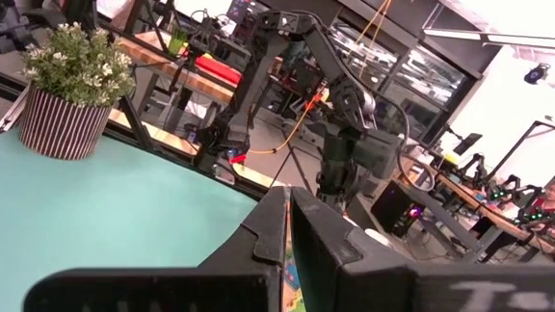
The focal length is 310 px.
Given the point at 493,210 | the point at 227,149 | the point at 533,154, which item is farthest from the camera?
the point at 533,154

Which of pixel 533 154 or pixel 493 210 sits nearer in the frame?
pixel 493 210

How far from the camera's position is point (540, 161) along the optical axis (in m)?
3.497

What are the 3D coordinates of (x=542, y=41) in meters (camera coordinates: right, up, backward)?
(3.141, 1.354, -3.804)

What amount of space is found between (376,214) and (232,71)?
255.1 cm

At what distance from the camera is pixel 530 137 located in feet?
11.409

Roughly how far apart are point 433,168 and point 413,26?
219.9 cm

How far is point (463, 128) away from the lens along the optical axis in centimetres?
467.9

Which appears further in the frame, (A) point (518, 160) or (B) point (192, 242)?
(A) point (518, 160)

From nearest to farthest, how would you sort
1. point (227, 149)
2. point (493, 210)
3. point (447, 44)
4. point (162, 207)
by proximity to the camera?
point (162, 207), point (227, 149), point (493, 210), point (447, 44)

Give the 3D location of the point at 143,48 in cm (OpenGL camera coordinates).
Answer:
(-75.7, 60.4, -171.4)

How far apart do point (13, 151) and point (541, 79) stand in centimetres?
567.2

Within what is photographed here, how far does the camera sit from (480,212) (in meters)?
3.102

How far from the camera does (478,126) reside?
456.3cm

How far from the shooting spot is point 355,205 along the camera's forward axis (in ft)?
12.046

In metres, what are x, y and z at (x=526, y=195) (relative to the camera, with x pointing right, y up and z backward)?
(2.299, -0.360, -2.978)

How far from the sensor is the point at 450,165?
3.644 metres

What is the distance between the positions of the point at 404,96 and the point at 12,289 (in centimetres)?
516.9

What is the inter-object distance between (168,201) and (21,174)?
231 mm

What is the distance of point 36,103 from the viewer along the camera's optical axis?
48.9 centimetres

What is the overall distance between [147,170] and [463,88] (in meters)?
5.334

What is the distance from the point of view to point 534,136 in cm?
347.0

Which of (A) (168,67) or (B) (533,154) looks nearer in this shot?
(A) (168,67)
